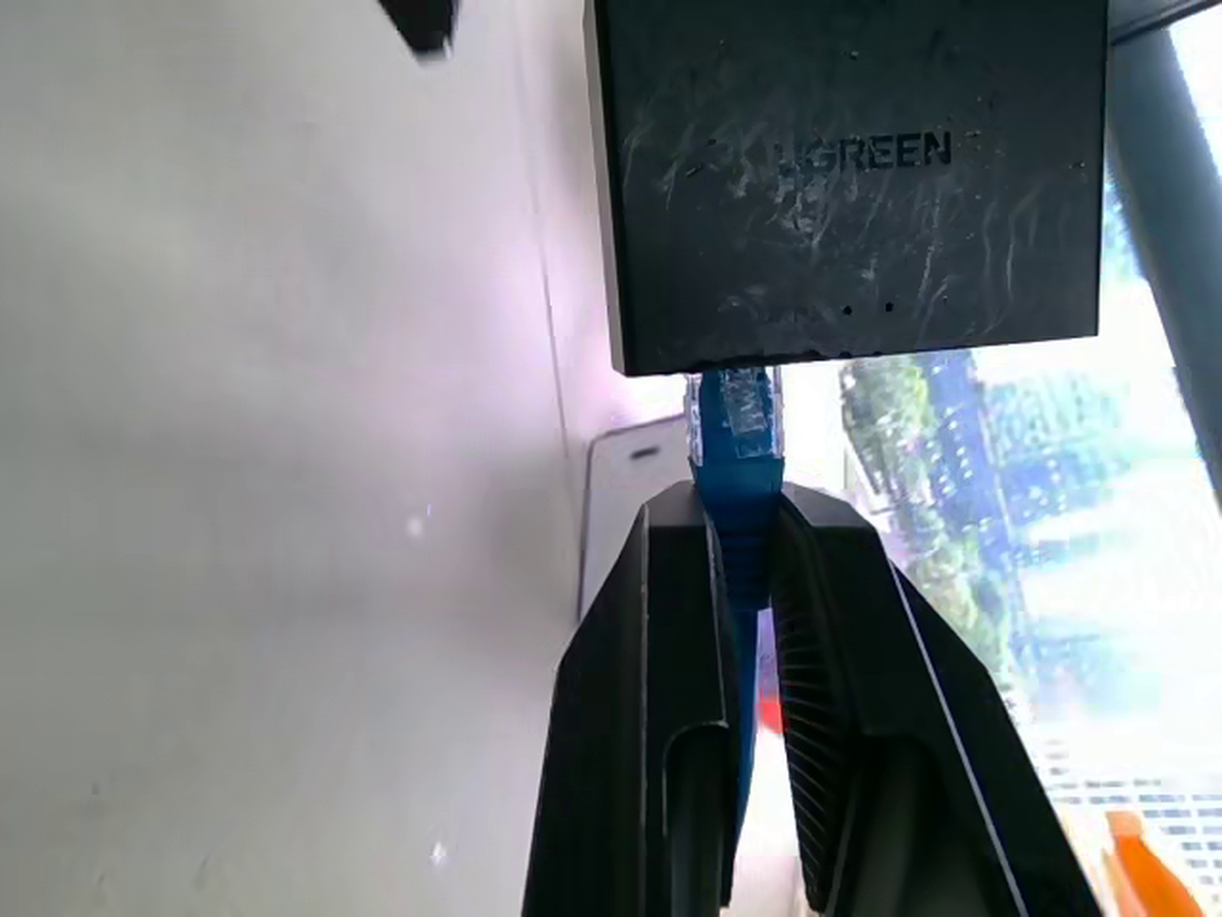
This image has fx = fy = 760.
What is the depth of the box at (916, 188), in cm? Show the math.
Real size ≈ 5.0 cm
Edges: (598, 188), (1100, 188)
Apparent size = 1100 - 598 = 502 px
Distance from the camera = focal length × real size / apparent size = 760 × 5.0 / 502 = 7.6 cm
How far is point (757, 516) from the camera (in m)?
0.09
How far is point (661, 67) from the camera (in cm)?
7.1
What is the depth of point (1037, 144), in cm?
7.3
